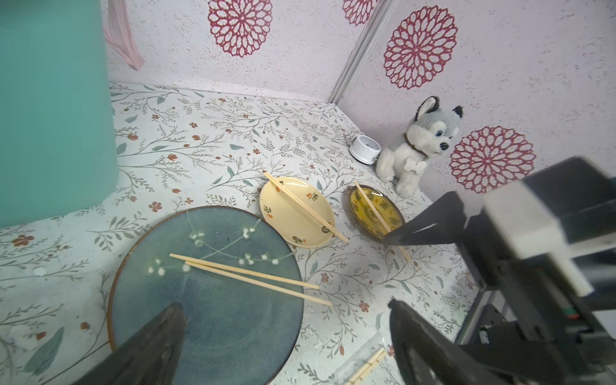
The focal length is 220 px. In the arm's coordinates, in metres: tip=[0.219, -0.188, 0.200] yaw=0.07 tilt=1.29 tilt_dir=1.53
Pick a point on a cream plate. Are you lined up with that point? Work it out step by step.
Cream plate: pixel (302, 231)
Going straight down, the gripper lands at: (223, 376)
Offset right in the image ≈ 0.091 m
Offset up in the image ≈ 0.189 m
Image right, in the arm's axes = (cos(yaw), sin(yaw)) = (cos(0.07), sin(0.07)) = (0.998, 0.070)
Image up, in the arm's axes = (-sin(yaw), cos(yaw)) = (-0.070, 0.998)
Move = offset right × image right + offset up × image up = 0.091 × (0.998, 0.070) + 0.189 × (-0.070, 0.998) = (0.078, 0.195) m
New position = tip + move = (0.219, -0.188) + (0.078, 0.195) = (0.297, 0.007) m
Length of the move = √(0.078² + 0.195²) = 0.210 m
Lined up (within 0.02 m)? 0.210 ≥ 0.02, so no
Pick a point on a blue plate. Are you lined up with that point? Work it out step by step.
Blue plate: pixel (244, 320)
Going straight down, the gripper lands at: (223, 376)
Offset right in the image ≈ 0.011 m
Offset up in the image ≈ 0.048 m
Image right, in the arm's axes = (cos(yaw), sin(yaw)) = (cos(0.07), sin(0.07)) = (0.998, 0.070)
Image up, in the arm's axes = (-sin(yaw), cos(yaw)) = (-0.070, 0.998)
Move = offset right × image right + offset up × image up = 0.011 × (0.998, 0.070) + 0.048 × (-0.070, 0.998) = (0.008, 0.049) m
New position = tip + move = (0.219, -0.188) + (0.008, 0.049) = (0.227, -0.139) m
Length of the move = √(0.008² + 0.049²) = 0.050 m
Lined up (within 0.02 m)? 0.050 ≥ 0.02, so no
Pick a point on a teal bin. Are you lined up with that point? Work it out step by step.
Teal bin: pixel (58, 165)
Going straight down, the gripper lands at: (223, 376)
Offset right in the image ≈ -0.205 m
Offset up in the image ≈ 0.137 m
Image right, in the arm's axes = (cos(yaw), sin(yaw)) = (cos(0.07), sin(0.07)) = (0.998, 0.070)
Image up, in the arm's axes = (-sin(yaw), cos(yaw)) = (-0.070, 0.998)
Move = offset right × image right + offset up × image up = -0.205 × (0.998, 0.070) + 0.137 × (-0.070, 0.998) = (-0.214, 0.122) m
New position = tip + move = (0.219, -0.188) + (-0.214, 0.122) = (0.005, -0.066) m
Length of the move = √((-0.214)² + 0.122²) = 0.246 m
Lined up (within 0.02 m)? 0.246 ≥ 0.02, so no
